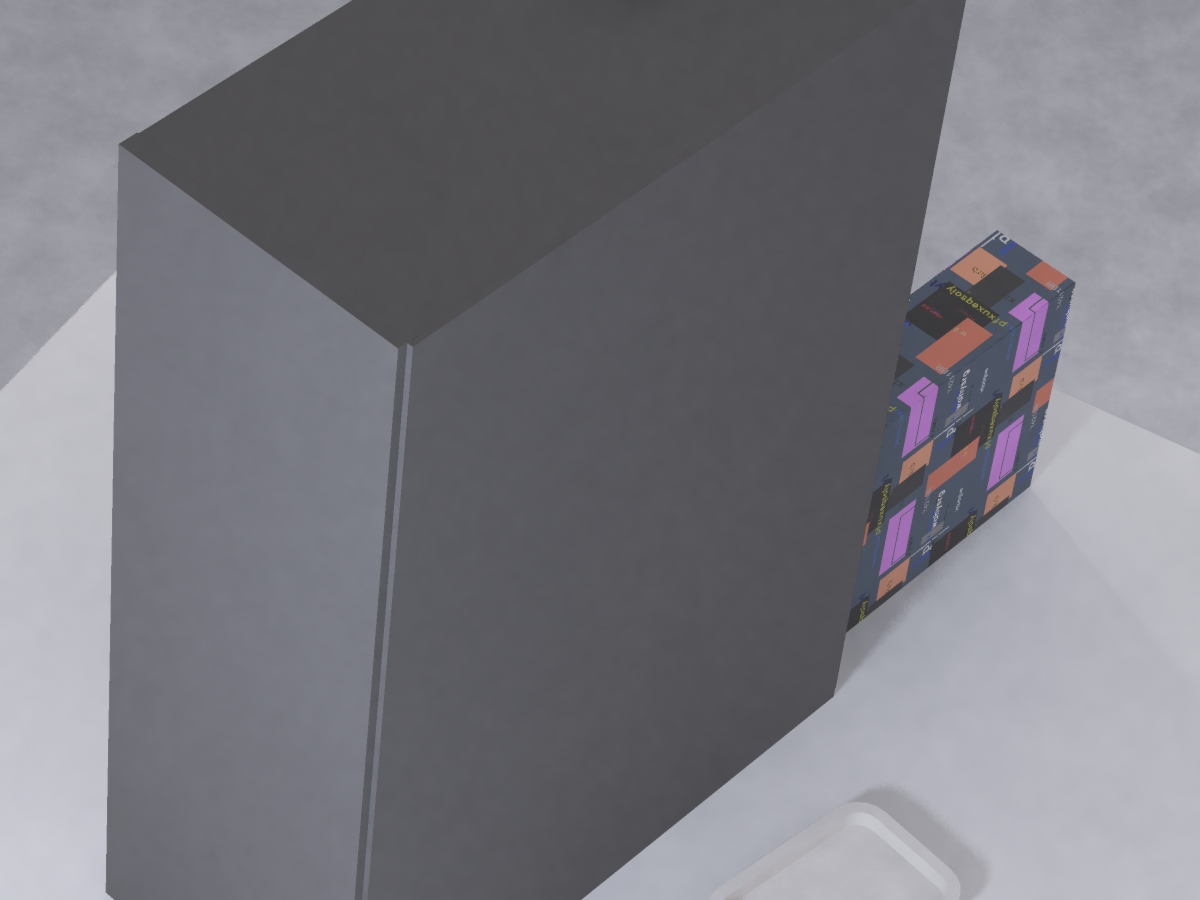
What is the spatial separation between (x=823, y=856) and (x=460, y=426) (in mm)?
550

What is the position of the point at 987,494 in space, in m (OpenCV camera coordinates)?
(0.232, 0.027, 2.793)

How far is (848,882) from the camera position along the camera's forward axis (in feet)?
8.56

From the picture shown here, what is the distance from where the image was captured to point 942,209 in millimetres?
3957

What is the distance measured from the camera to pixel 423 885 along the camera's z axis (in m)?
2.42

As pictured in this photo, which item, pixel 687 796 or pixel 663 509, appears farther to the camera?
pixel 687 796

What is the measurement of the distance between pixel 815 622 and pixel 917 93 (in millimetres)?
397

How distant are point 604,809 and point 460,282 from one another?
0.51m

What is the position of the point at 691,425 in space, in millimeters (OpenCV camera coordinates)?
(46, -12, 2356)

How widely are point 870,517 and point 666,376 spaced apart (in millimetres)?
398

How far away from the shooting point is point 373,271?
2.12 m

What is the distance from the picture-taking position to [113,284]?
2892 millimetres

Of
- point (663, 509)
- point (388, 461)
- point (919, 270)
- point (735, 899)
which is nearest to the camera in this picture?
point (388, 461)

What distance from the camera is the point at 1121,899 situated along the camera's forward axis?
2623mm

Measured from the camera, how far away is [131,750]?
2.46 m

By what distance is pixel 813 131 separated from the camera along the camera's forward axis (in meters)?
2.28

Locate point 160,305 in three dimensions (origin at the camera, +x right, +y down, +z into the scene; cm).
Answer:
(-20.8, -6.8, 220.8)

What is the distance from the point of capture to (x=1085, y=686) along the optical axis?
2732mm

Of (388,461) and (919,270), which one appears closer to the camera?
(388,461)

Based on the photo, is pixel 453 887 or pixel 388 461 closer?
pixel 388 461

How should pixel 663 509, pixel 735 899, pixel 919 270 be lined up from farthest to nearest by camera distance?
1. pixel 919 270
2. pixel 735 899
3. pixel 663 509

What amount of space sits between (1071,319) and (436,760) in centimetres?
162.5

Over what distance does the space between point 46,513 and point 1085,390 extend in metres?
1.29
